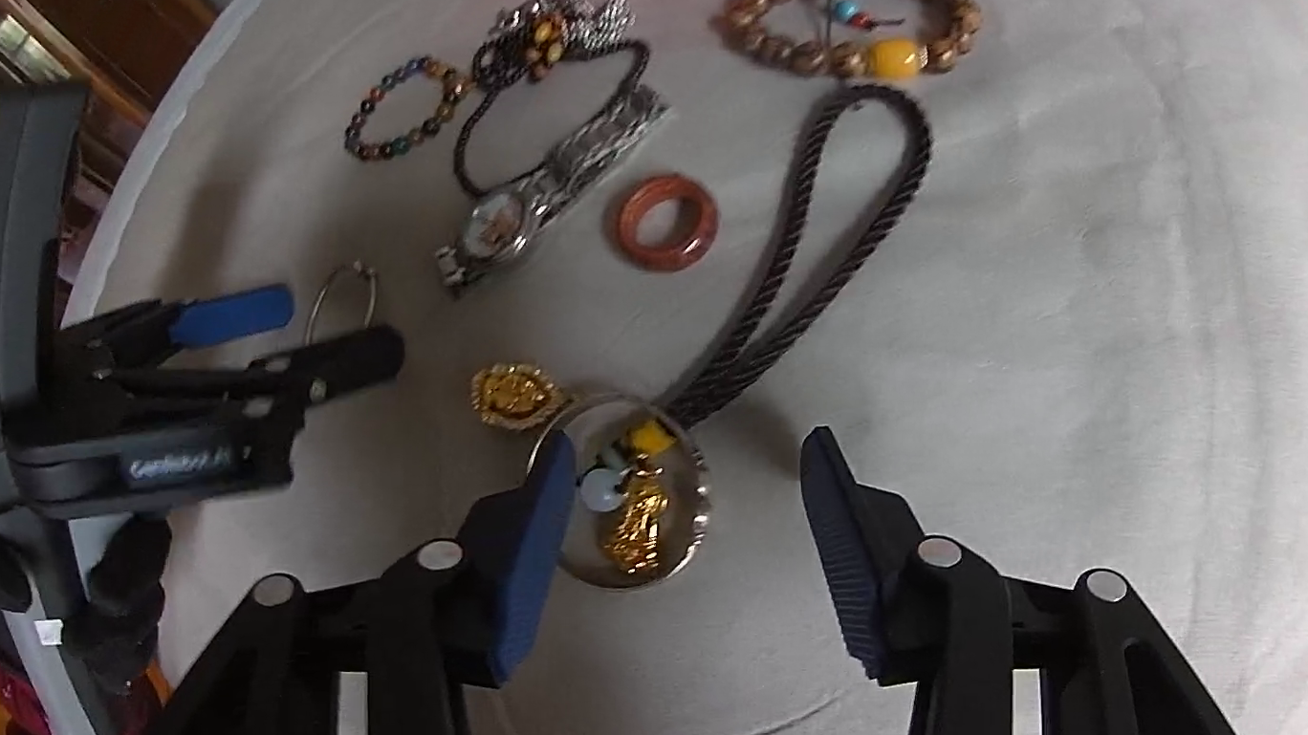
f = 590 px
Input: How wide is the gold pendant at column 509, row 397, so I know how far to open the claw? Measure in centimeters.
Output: My estimate is 1.9 cm.
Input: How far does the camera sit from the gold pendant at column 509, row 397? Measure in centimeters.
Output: 15.6 cm or so.
